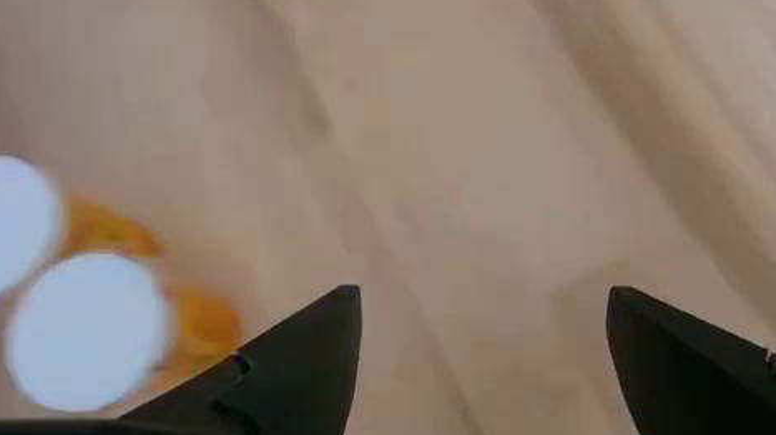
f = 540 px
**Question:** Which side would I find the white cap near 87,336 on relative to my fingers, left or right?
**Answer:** Left.

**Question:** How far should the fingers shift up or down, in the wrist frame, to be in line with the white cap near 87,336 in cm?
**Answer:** Down: 3.0 cm.

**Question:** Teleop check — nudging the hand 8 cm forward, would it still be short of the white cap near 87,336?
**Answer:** No.

